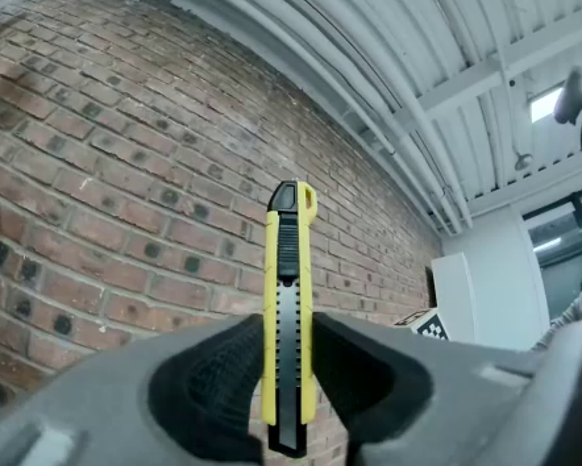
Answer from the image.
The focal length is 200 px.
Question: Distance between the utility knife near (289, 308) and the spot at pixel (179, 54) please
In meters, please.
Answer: roughly 0.839 m

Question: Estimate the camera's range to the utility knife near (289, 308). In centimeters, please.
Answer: About 11.9 cm from the camera.

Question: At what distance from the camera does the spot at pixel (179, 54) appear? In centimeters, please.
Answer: 47.8 cm.

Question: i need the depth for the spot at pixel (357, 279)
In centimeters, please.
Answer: Roughly 75.8 cm from the viewpoint.

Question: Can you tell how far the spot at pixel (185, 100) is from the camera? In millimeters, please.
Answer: I'd estimate 461 mm.

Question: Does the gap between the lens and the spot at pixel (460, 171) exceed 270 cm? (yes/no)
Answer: no

